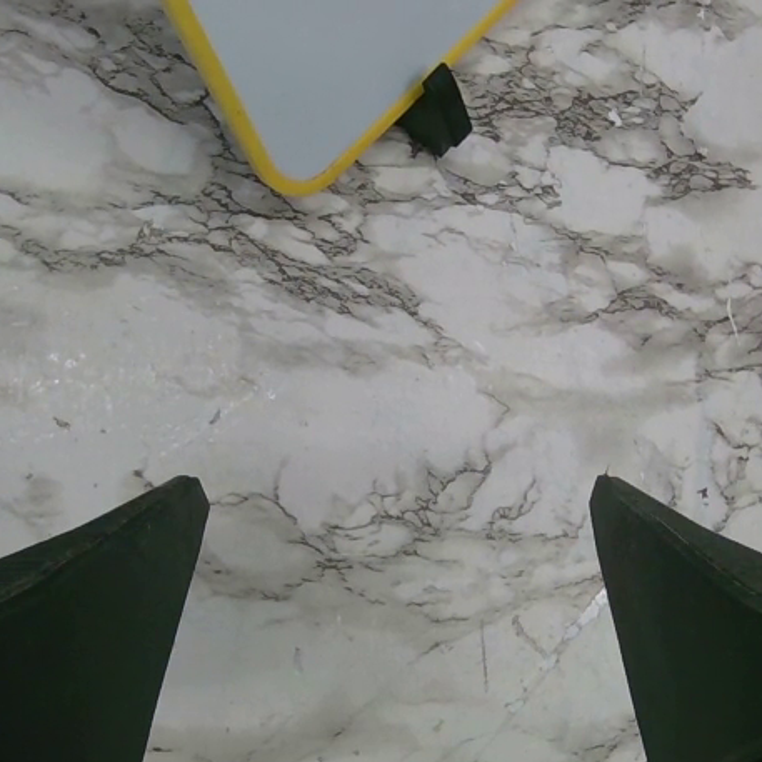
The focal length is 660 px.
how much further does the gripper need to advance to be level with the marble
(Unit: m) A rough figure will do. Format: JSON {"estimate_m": 0.18}
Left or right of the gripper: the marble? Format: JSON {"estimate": "right"}
